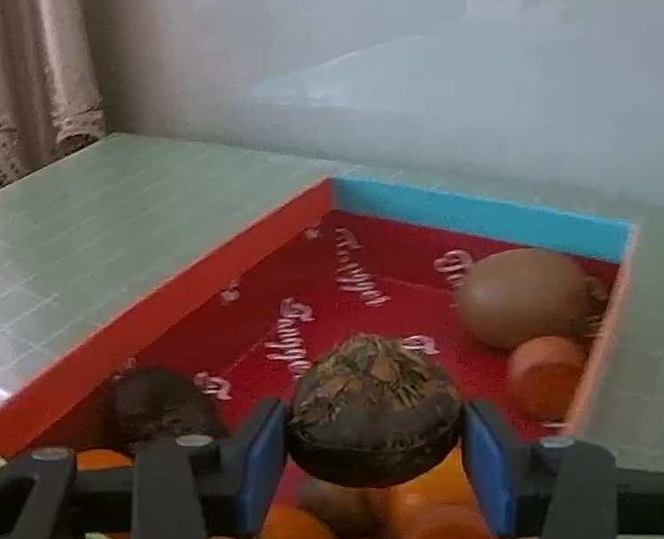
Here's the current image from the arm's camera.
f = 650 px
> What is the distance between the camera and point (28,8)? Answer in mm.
662 mm or so.
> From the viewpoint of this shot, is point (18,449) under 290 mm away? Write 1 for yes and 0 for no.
1
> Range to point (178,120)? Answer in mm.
695 mm.
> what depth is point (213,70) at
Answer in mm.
Approximately 641 mm.
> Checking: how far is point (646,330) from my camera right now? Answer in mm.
307 mm.
